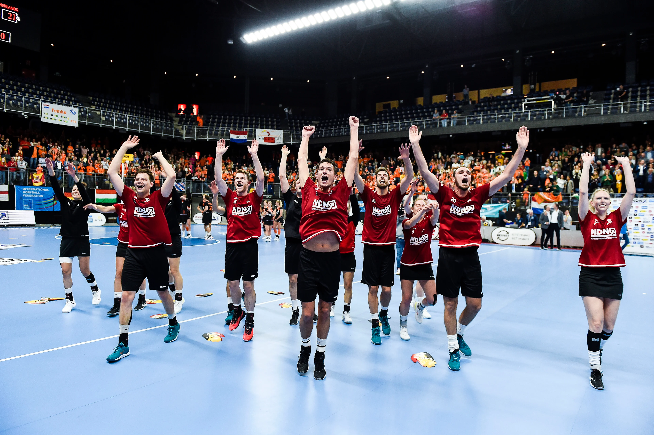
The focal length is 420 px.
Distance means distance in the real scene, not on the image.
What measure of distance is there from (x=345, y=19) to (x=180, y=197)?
1095 inches

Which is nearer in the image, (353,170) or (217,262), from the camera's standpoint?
(353,170)

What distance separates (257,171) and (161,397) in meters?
2.95

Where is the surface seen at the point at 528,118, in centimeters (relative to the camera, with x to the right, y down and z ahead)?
(1264, -624, 2628)

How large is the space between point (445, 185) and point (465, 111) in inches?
1113

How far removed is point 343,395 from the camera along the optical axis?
157 inches

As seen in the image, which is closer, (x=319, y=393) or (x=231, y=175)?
(x=319, y=393)

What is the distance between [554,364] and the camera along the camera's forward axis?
16.3 feet

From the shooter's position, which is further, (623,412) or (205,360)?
(205,360)

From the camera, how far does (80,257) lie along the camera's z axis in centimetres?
700

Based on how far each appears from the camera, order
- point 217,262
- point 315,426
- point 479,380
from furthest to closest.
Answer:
point 217,262 > point 479,380 > point 315,426

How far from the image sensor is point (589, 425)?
3.57 metres

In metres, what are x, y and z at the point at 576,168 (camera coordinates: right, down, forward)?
(12.66, -2.46, 21.23)

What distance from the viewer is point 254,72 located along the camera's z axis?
127 feet

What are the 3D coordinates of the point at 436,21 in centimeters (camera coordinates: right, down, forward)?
(830, -1494, 3186)

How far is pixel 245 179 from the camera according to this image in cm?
604

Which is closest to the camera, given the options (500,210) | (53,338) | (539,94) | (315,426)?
(315,426)

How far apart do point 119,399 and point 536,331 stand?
5547 mm

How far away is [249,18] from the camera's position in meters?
34.6

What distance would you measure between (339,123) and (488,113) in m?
12.7

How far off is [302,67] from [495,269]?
105ft

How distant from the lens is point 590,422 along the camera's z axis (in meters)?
3.62

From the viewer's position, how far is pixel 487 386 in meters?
4.29
